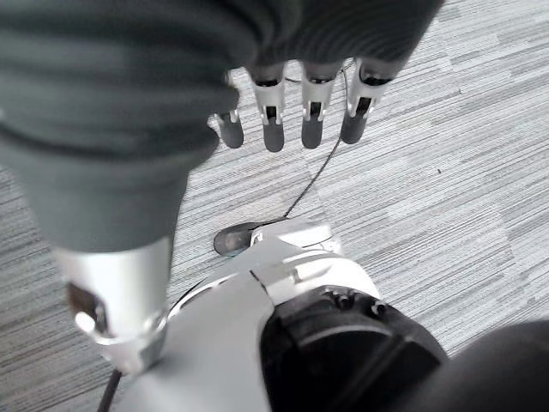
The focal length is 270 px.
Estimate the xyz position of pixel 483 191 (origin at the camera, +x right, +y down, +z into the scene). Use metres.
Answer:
(0.525, -0.066, 0.646)

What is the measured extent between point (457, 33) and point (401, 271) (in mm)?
563

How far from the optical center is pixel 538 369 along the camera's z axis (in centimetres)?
5.1

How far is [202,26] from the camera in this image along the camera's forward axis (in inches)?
1.73

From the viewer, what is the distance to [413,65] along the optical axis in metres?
0.61

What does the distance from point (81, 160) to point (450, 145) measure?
76.4 cm

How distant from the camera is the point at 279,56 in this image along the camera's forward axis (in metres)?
0.08

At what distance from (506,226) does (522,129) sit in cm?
24.1

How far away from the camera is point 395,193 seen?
2.005ft

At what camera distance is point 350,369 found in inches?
3.21

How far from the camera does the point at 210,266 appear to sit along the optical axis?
1.802ft

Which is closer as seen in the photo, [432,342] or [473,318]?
[432,342]

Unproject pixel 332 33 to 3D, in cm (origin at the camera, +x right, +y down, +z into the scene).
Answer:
(1.8, -4.7, 7.0)

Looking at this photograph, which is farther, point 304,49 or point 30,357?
point 30,357

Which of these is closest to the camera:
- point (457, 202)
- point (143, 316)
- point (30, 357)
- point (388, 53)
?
point (143, 316)

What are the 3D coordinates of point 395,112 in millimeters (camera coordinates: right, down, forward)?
(295, -237, 605)

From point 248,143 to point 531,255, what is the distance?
2.464 feet

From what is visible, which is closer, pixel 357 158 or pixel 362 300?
pixel 362 300

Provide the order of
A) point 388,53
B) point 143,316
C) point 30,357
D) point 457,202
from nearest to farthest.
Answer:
1. point 143,316
2. point 388,53
3. point 30,357
4. point 457,202

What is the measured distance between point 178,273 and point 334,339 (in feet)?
1.62

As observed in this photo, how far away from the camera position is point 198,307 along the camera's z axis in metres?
0.10

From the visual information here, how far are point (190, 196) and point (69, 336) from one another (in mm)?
338

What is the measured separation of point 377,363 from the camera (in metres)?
0.08
